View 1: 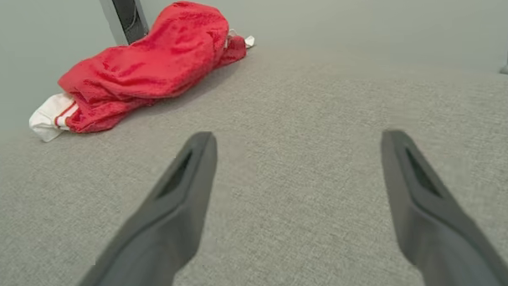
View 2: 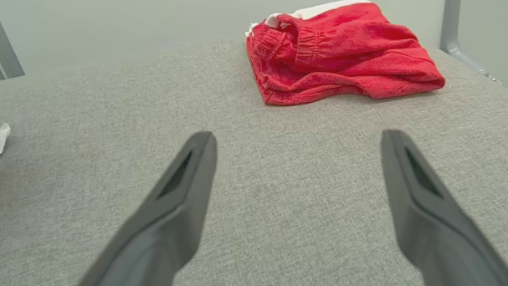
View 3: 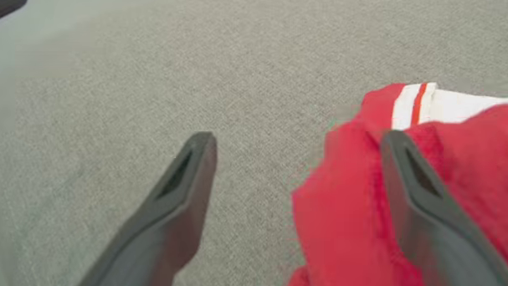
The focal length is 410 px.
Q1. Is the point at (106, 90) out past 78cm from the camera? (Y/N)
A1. N

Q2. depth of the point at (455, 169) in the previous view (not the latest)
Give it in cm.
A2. 27.6

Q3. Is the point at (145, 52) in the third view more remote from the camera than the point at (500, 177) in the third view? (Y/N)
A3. Y

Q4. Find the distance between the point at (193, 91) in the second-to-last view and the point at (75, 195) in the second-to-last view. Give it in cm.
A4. 14.3

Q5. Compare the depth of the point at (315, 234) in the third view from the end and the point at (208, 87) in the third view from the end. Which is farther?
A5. point at (208, 87) in the third view from the end

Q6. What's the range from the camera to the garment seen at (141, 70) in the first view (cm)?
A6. 47.1

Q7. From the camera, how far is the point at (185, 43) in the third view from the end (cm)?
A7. 48.6

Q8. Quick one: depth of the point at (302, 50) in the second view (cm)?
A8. 34.1

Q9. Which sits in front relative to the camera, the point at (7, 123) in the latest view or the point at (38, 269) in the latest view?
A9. point at (38, 269) in the latest view

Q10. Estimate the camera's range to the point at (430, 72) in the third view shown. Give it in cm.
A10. 26.9

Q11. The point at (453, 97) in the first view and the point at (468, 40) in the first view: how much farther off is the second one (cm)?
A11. 31.3

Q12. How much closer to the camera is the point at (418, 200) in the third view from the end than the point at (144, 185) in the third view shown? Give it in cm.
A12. 17.2

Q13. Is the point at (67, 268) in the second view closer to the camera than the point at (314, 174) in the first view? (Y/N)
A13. Y

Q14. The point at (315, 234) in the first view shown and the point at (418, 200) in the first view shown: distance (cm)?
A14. 18.3

